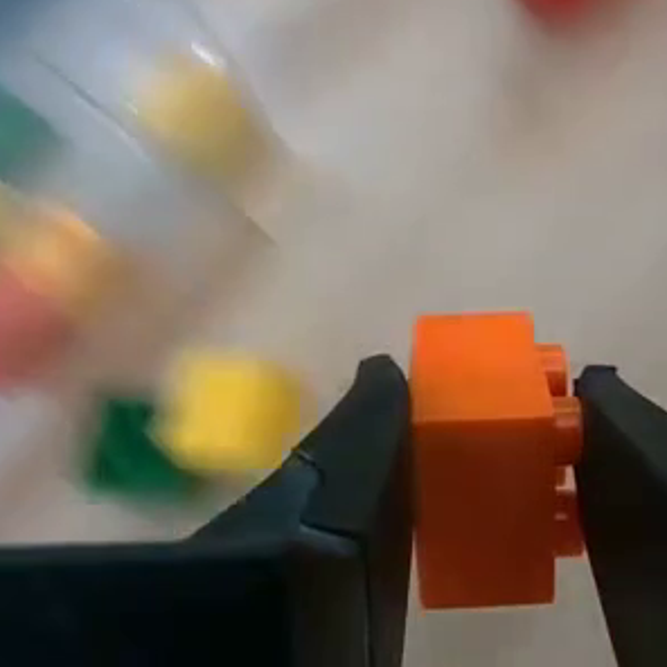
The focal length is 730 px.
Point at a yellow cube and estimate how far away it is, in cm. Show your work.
Location: (228, 422)
Opposite edges: (165, 407), (297, 419)
Apparent size = √((297 - 165)² + (419 - 407)²) = 133 px
Actual size ≈ 3.9 cm
Distance from the camera = focal length · actual size / apparent size = 730 · 3.9 / 133 = 21.4 cm
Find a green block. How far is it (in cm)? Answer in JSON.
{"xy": [3, 136], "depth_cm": 31.0}
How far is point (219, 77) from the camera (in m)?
0.264
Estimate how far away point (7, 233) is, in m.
0.286
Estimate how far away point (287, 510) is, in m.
0.064
